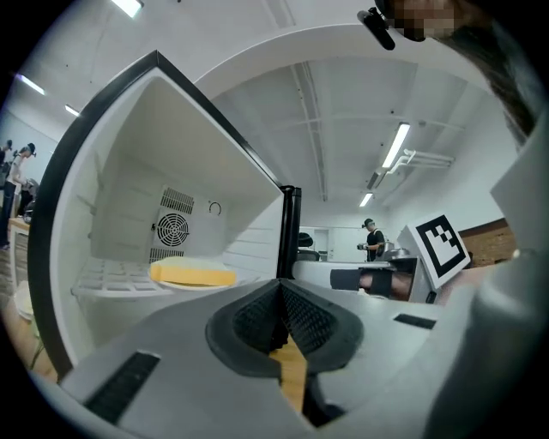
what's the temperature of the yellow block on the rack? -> can't tell from a photo
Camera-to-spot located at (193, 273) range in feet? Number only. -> 0.4
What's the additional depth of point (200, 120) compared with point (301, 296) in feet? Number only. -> 0.2
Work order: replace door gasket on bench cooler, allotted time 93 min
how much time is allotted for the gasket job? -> 93 min
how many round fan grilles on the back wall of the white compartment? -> one
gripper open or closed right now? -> closed, or nearly so
